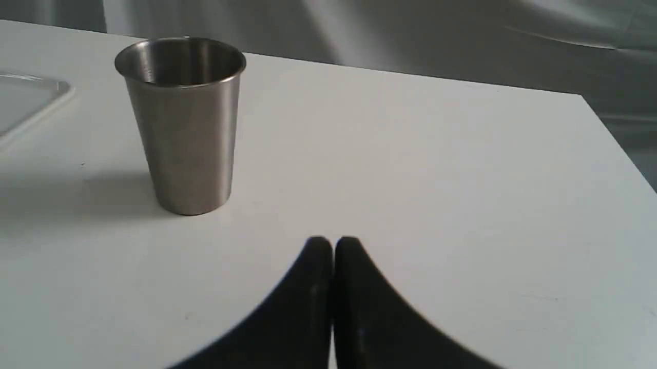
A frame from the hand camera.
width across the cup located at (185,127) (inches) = 3
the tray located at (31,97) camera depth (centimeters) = 49
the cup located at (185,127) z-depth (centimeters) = 32
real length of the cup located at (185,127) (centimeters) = 14
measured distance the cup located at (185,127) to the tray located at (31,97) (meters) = 0.28
